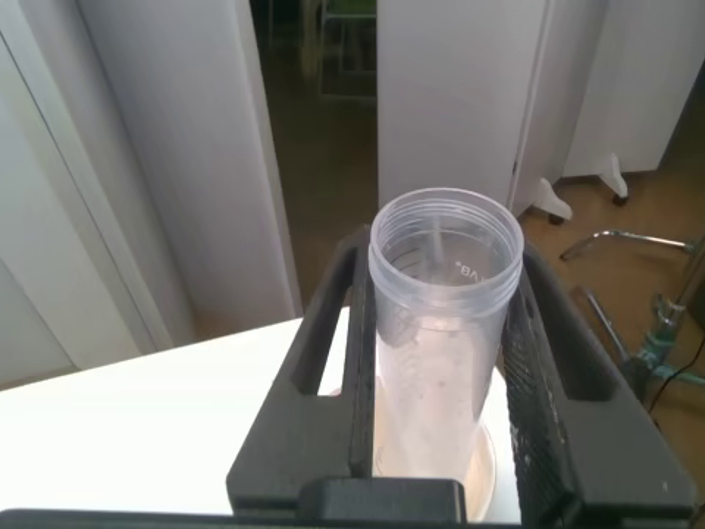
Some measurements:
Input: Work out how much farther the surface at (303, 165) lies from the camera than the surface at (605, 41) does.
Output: 0.58 metres
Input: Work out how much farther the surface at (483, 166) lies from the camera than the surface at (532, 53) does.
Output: 0.21 metres
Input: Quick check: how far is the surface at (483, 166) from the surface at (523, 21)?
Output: 0.38 metres
